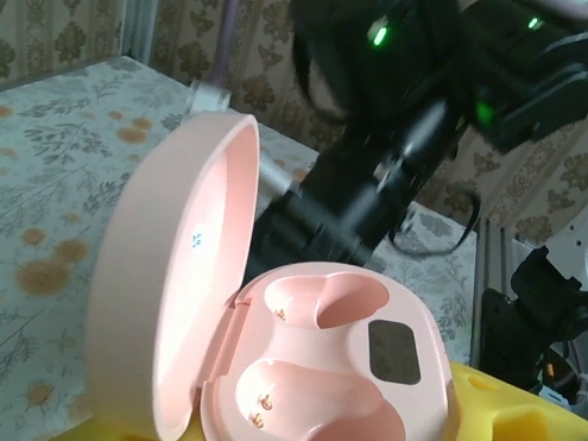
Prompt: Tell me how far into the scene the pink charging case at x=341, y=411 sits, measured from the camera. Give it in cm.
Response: about 7.1 cm

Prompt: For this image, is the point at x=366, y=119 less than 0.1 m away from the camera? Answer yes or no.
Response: no

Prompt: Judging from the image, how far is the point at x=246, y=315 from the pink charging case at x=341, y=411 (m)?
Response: about 0.025 m

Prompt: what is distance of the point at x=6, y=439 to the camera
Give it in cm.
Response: about 33.1 cm

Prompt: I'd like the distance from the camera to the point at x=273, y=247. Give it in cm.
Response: about 20.7 cm

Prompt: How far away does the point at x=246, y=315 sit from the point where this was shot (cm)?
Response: about 8.5 cm

